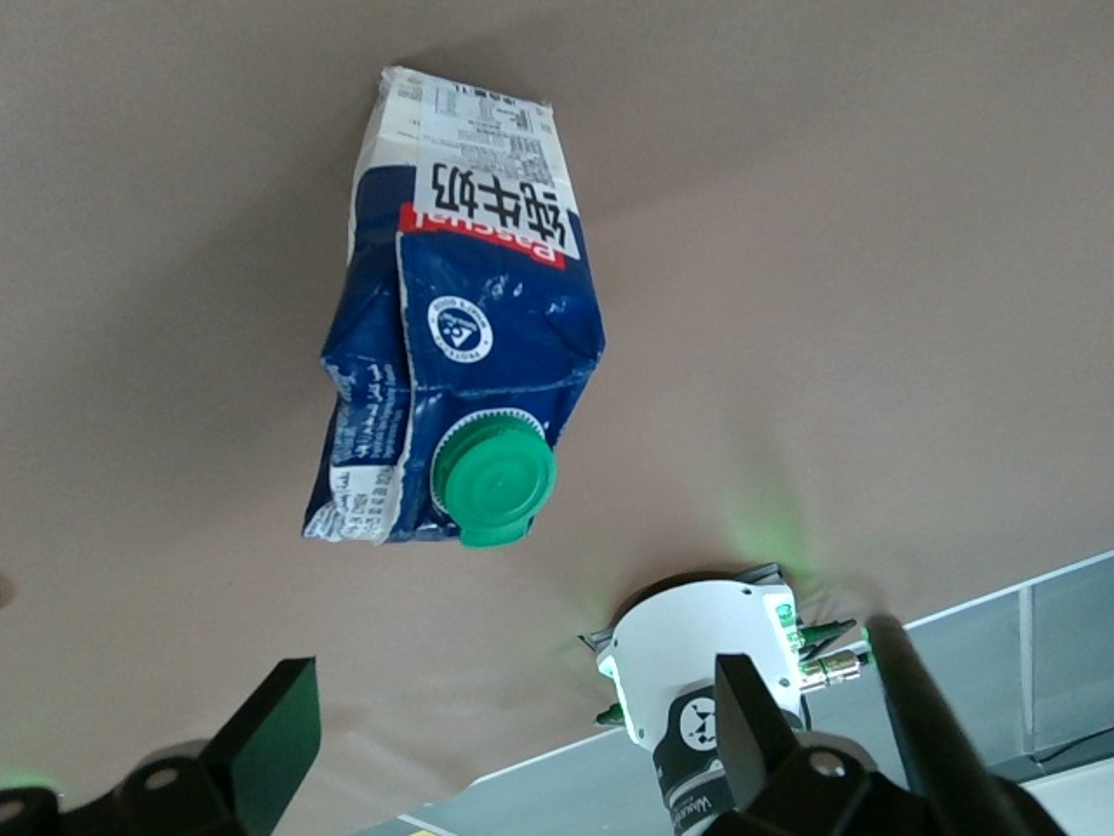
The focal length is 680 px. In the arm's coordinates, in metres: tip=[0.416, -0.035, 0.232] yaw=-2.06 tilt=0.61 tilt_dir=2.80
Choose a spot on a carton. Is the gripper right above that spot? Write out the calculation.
Carton: at (460, 331)
Going straight down, the gripper lands at: (484, 232)
Gap right in the picture ≈ -0.008 m
Gap up in the picture ≈ 0.062 m (measured in the arm's xy plane; from this camera angle, the point appears below the landing spot)
Picture right, in the arm's axes = (cos(yaw), sin(yaw)) = (cos(-2.06), sin(-2.06)) = (-0.470, -0.883)
Picture up, in the arm's axes = (-sin(yaw), cos(yaw)) = (0.883, -0.470)
Move = gap right × picture right + gap up × picture up = -0.008 × (-0.470, -0.883) + 0.062 × (0.883, -0.470) = (0.059, -0.022) m
Goal = tip + move = (0.416, -0.035) + (0.059, -0.022) = (0.475, -0.057) m
Length of the move = √(0.059² + (-0.022)²) = 0.063 m
Lined up (within 0.02 m)? 0.063 ≥ 0.02, so no
